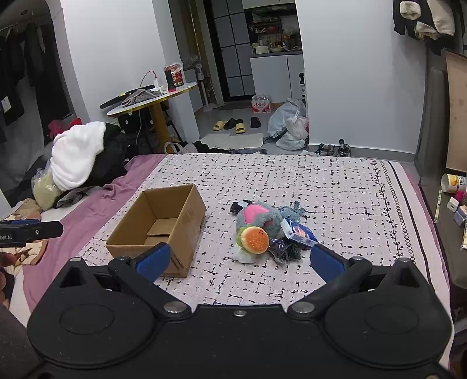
Q: Find the true width of the burger-shaped plush near (252, 238). Use a full sentence.
A: The physical width of the burger-shaped plush near (252, 238) comes out to 60 mm.
Q: Checking: how far is the cardboard box near (169, 215) from my camera right now? Use a full sentence.
A: Relative to the camera, the cardboard box near (169, 215) sits at a depth of 557 mm.
Q: The cardboard box near (169, 215) to the burger-shaped plush near (252, 238), how far? Use a full sentence.
A: The direct distance between the cardboard box near (169, 215) and the burger-shaped plush near (252, 238) works out to 273 mm.
